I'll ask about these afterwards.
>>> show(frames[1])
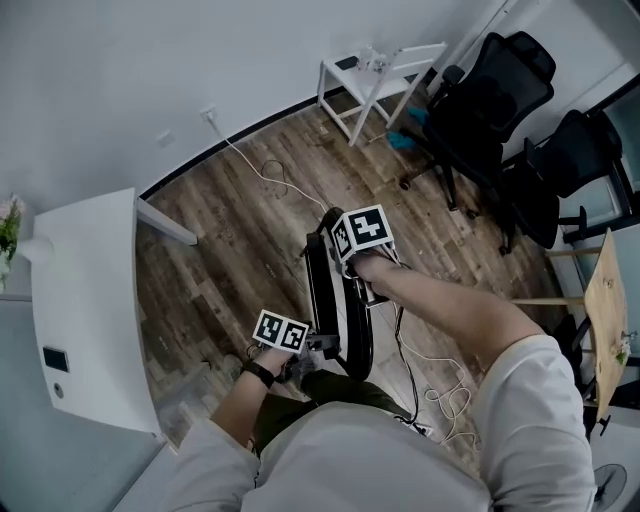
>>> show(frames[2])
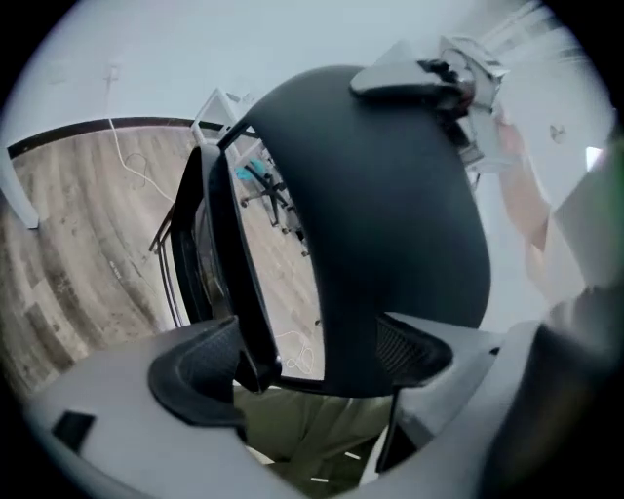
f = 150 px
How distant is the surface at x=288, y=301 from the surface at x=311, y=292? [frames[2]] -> Approximately 0.48 metres.
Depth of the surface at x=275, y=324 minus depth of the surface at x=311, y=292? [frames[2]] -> Approximately -0.65 metres.
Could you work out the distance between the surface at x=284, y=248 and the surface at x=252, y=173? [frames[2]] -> Approximately 0.81 metres.
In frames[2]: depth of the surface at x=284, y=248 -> Approximately 1.54 metres.
